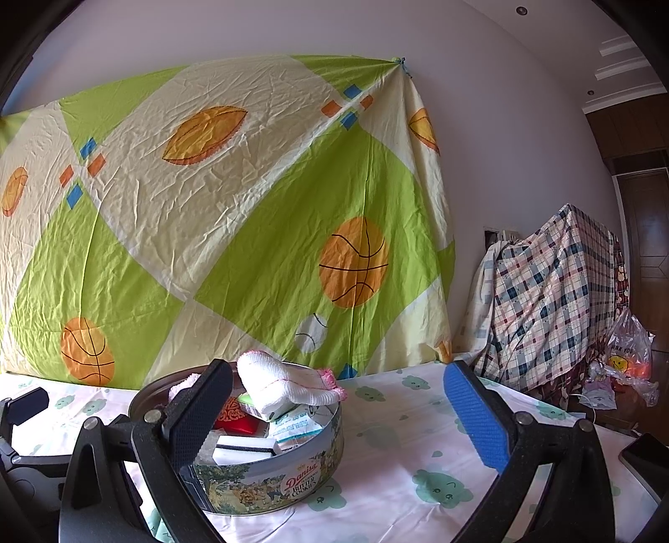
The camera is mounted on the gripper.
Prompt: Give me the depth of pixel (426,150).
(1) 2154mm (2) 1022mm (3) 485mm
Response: 3

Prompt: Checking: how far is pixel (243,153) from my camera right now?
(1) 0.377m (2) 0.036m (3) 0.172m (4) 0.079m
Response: 1

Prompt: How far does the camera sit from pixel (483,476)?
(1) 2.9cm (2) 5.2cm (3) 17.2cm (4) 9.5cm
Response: 3

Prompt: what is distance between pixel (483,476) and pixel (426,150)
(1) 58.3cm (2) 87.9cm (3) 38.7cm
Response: 1

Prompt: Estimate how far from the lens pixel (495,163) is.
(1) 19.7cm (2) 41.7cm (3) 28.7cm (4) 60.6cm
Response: 4

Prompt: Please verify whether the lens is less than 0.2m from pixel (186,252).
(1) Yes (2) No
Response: 2

